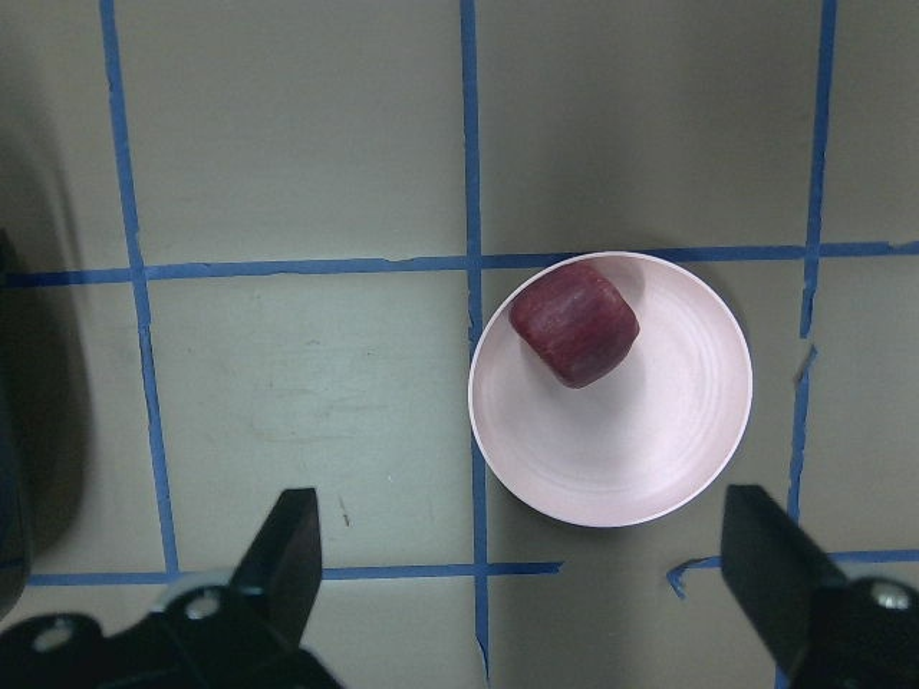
Question: Distance from the jaw tips to the bowl at (x=618, y=451) along the approach axis? Measure in millimeters. A rough figure will do. Answer in a sentence.
Answer: Along the tool axis, the bowl at (x=618, y=451) sits beyond the tool tip by 324 mm.

Question: For alignment with the bowl at (x=618, y=451), would you move the gripper left or right? Answer in a sentence.
Answer: With respect to the fingers, the bowl at (x=618, y=451) is located on the right.

